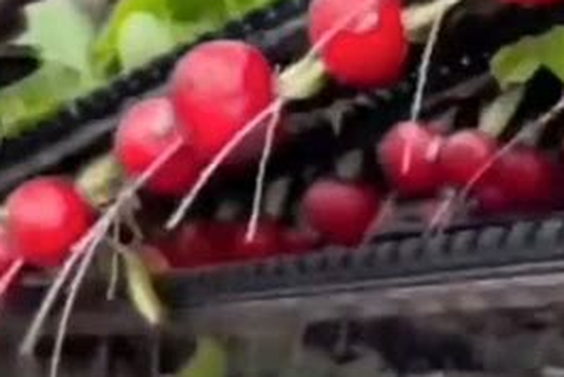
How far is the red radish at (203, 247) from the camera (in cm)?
49.0
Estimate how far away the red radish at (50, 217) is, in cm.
44.9
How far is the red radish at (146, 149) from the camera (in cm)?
41.5
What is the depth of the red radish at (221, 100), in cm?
38.6
